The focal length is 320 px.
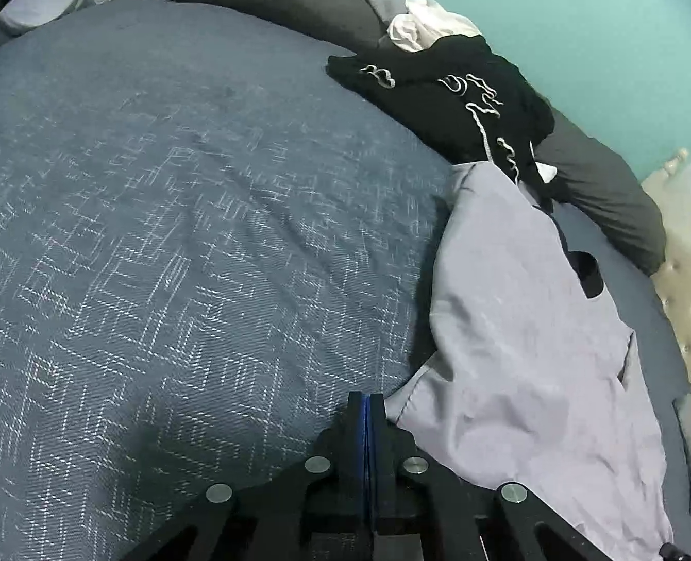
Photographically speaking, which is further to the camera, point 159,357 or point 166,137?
point 166,137

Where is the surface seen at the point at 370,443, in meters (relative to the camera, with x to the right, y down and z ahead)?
(0.007, 0.048, 0.085)

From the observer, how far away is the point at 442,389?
12.4 centimetres

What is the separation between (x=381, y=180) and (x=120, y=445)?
0.251 metres

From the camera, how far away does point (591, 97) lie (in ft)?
2.397

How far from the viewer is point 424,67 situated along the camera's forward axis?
387 millimetres

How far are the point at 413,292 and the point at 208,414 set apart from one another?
135 millimetres

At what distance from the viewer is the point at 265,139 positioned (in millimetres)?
221

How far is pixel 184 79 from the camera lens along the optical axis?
236 millimetres

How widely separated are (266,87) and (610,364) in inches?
19.93

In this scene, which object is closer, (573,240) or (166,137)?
(166,137)

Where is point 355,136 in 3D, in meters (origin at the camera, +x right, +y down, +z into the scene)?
(0.008, -0.143, 0.291)

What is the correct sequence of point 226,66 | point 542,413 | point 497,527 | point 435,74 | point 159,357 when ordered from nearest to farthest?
point 497,527 < point 159,357 < point 542,413 < point 226,66 < point 435,74

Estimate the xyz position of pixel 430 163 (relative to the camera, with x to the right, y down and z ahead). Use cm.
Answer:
(9.3, -13.5, 33.5)

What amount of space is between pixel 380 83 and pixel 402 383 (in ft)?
1.267

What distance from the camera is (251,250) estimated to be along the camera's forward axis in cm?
15.4

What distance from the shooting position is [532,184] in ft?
1.647

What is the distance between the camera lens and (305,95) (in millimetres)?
308

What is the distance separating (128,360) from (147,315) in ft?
0.069

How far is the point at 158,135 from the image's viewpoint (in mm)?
177

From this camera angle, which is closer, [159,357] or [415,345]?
[159,357]

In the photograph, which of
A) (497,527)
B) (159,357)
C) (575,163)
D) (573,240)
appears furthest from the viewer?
(575,163)

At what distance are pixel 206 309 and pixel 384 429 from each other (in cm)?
8.7
